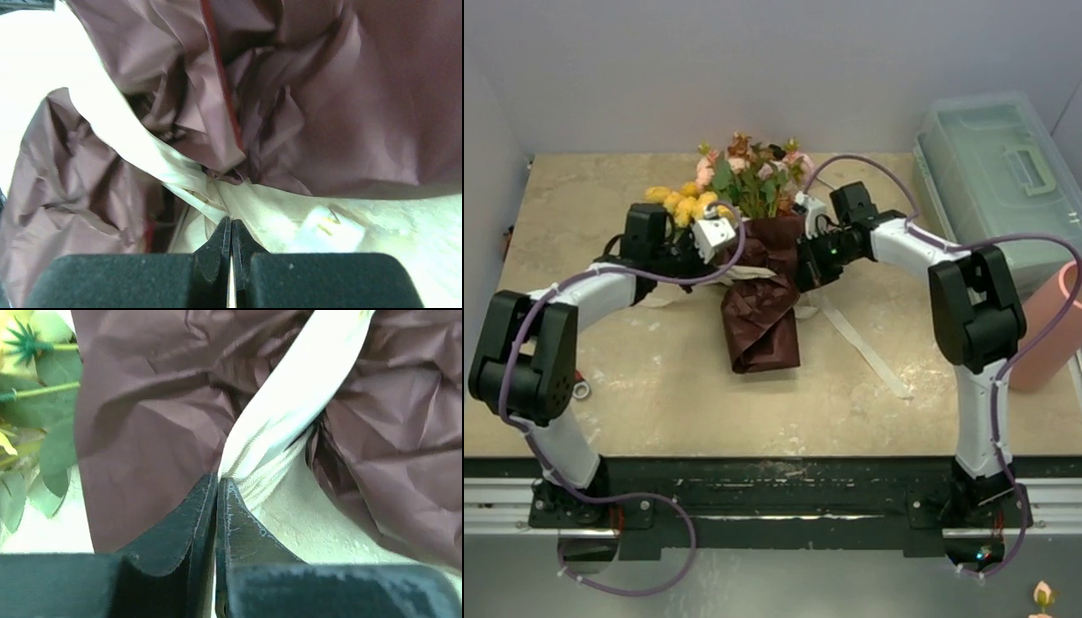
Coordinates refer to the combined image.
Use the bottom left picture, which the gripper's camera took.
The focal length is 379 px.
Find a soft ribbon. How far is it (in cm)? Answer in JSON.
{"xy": [309, 376], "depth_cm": 13.8}
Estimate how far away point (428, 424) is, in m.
0.140
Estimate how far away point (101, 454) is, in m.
0.155
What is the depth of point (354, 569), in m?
0.033
